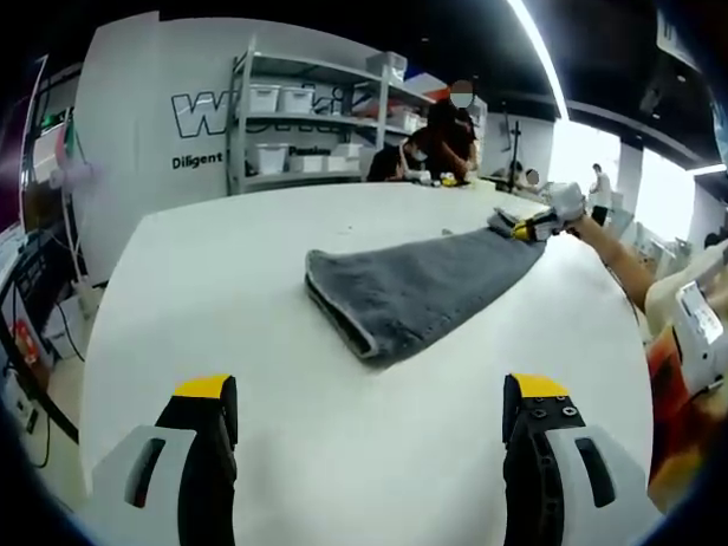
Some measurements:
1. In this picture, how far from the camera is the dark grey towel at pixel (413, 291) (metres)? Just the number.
0.257
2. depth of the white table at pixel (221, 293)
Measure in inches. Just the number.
10.4
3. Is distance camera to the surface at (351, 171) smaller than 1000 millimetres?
No.
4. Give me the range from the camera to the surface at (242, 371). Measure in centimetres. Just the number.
17.1
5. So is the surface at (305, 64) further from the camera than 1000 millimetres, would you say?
Yes.
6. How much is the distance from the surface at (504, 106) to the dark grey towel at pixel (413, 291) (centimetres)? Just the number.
653.8
